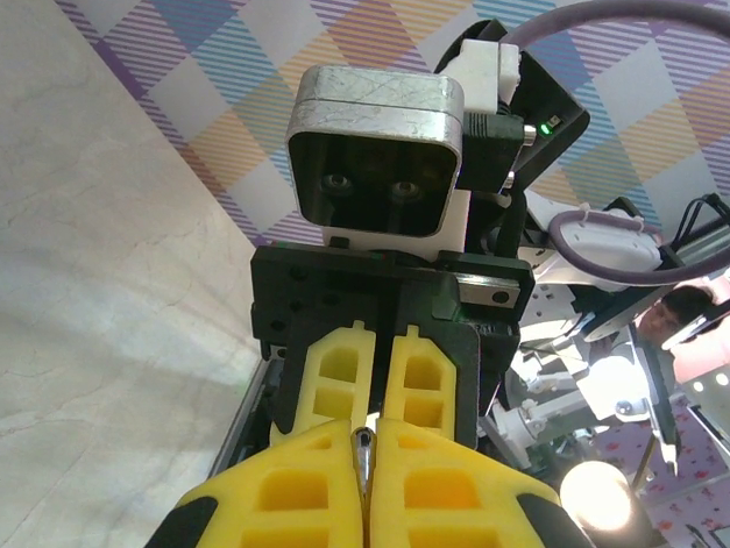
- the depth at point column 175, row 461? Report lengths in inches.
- Approximately 13.7in.
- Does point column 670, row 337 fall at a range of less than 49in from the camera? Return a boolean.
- true
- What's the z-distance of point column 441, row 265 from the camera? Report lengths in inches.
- Estimated at 6.6in.
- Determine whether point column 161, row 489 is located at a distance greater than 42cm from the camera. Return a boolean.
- false
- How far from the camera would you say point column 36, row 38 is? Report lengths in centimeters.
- Maybe 48.1cm.
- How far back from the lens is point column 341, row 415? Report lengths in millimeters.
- It's about 127mm away.
